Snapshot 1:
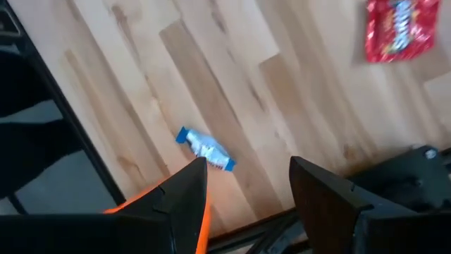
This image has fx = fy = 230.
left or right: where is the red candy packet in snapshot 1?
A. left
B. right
B

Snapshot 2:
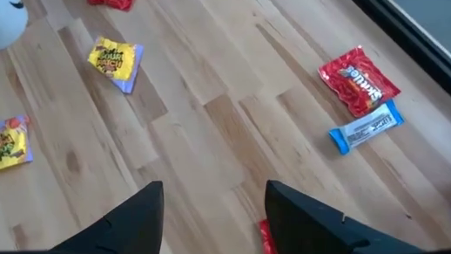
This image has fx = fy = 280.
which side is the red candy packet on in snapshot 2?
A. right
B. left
A

